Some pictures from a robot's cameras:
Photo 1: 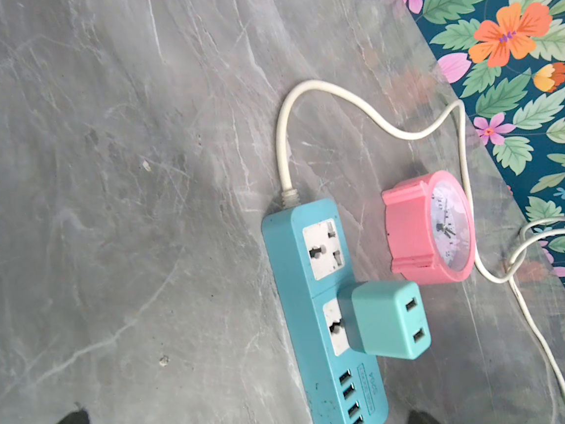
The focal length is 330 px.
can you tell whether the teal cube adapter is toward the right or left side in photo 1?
Right
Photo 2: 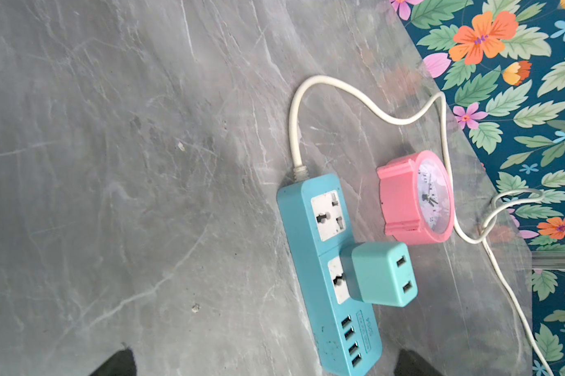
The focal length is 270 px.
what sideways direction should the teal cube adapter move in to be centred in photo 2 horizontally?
Left
